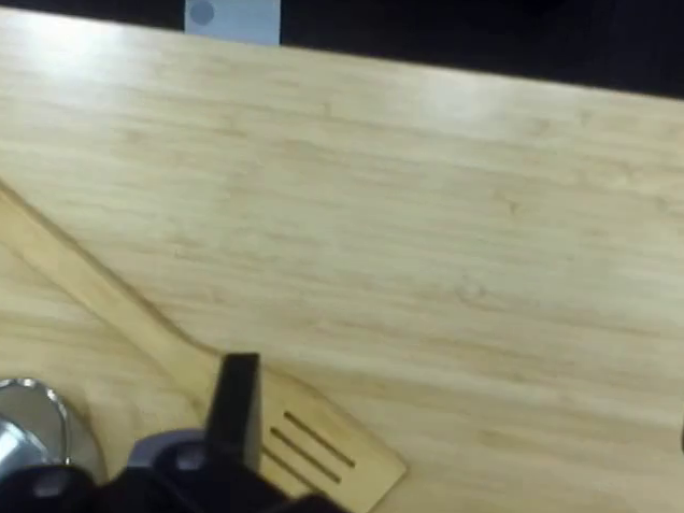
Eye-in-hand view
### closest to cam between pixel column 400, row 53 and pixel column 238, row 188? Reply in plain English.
When pixel column 400, row 53 and pixel column 238, row 188 are compared by distance to the camera, the closer is pixel column 238, row 188.

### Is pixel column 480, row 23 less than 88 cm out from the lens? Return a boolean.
False

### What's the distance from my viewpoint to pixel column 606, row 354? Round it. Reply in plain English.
Pixel column 606, row 354 appears at a camera distance of 38 cm.

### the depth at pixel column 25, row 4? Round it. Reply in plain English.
The distance between the camera and pixel column 25, row 4 comes out to 129 cm.

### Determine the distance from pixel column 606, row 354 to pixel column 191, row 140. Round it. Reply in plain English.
The segment joining pixel column 606, row 354 and pixel column 191, row 140 has a length of 23 cm.

